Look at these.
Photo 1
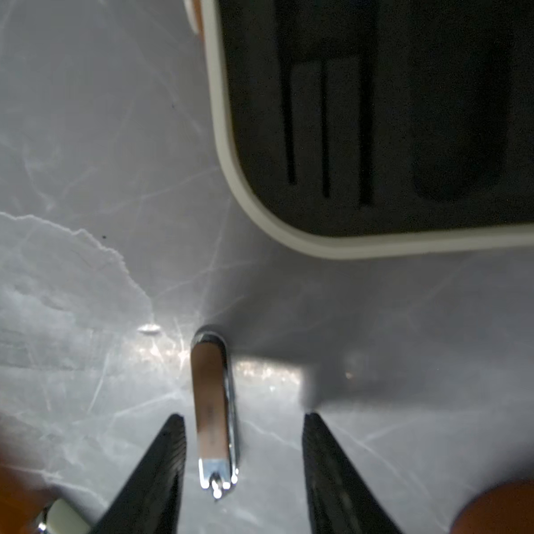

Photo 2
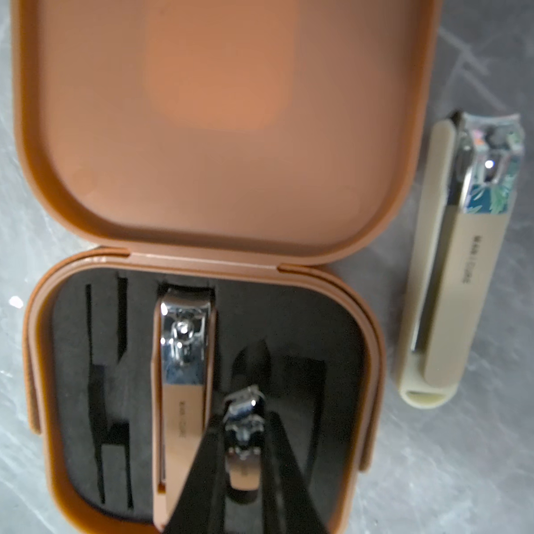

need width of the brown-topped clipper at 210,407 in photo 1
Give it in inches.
0.6 inches
